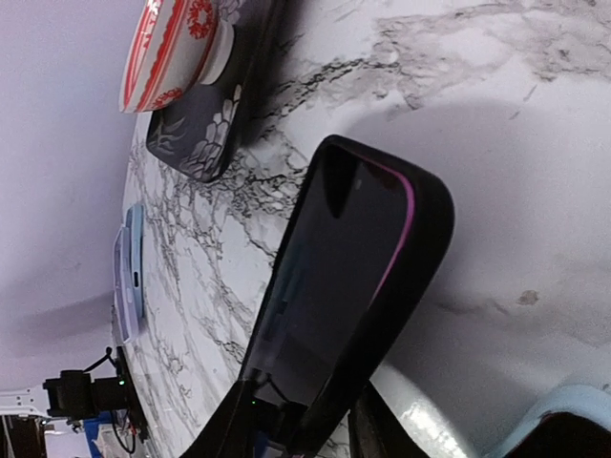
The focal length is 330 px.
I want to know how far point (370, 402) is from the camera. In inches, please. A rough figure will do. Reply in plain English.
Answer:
About 3 inches.
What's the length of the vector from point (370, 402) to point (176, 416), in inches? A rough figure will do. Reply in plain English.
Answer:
About 12 inches apart.
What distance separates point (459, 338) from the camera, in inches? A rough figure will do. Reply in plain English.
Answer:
That's 3 inches.
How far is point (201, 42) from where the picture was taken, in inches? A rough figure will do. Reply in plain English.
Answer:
Around 7 inches.
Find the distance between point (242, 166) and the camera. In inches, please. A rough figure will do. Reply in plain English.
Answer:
It's about 8 inches away.
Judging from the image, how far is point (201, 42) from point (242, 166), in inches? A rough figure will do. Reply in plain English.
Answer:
Estimated: 3 inches.
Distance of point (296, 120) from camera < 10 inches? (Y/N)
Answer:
Y
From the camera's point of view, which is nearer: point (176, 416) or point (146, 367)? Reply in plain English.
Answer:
The nearer one is point (176, 416).
